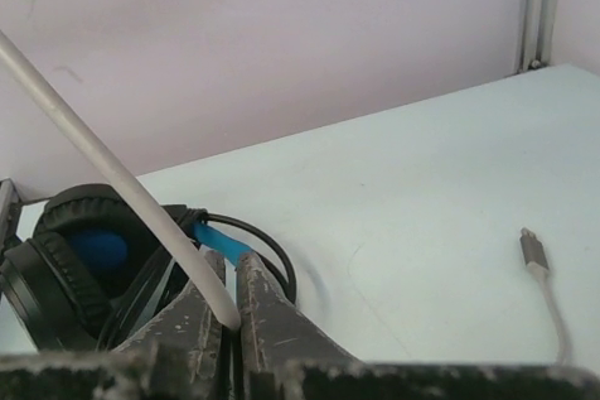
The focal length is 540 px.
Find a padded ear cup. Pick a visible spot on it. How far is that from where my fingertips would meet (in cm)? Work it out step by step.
Where the fingertips would meet: at (231, 263), depth: about 14.9 cm
Padded ear cup: at (90, 303), depth: about 36.7 cm
Ahead = object depth - fingertip depth = 36.7 - 14.9 = 21.8 cm
Right of the fingertips: about -9.7 cm
Down from the fingertips: about 5.4 cm
Distance = sqrt(ahead^2 + right^2 + down^2) = sqrt(21.8^2 + (-9.7)^2 + 5.4^2) = 24.5 cm
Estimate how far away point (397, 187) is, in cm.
53.2
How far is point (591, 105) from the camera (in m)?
0.589
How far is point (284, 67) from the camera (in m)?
0.700
